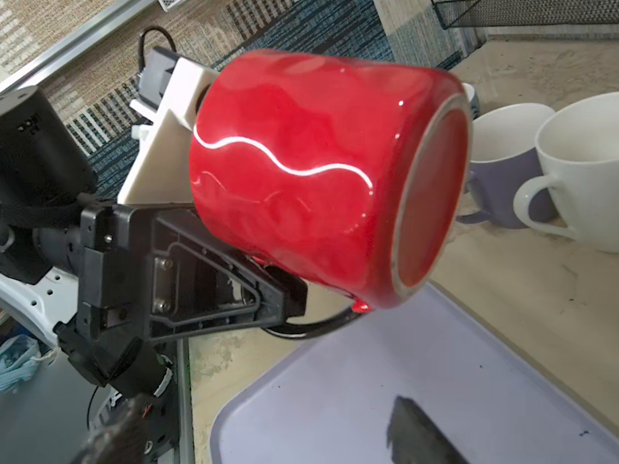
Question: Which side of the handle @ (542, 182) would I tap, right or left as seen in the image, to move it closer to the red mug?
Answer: Right

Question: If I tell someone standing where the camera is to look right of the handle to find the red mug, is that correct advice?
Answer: No

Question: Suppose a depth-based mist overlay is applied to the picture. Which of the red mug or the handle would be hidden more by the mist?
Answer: The handle

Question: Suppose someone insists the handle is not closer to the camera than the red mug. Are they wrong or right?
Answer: Right

